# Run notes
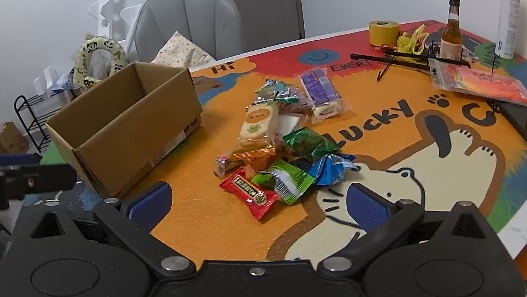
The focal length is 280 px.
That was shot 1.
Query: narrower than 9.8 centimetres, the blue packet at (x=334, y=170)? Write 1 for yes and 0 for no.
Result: 1
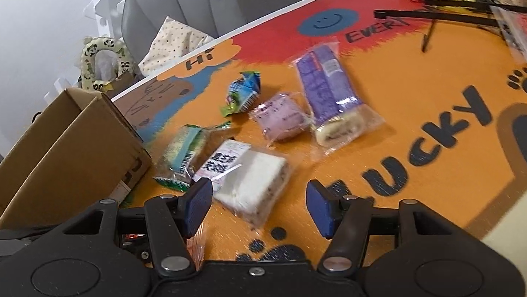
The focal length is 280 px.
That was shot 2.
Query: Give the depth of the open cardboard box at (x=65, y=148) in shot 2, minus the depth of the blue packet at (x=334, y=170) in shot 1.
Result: -8.8 centimetres
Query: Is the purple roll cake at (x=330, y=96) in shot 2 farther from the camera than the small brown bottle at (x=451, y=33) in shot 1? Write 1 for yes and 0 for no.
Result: 0
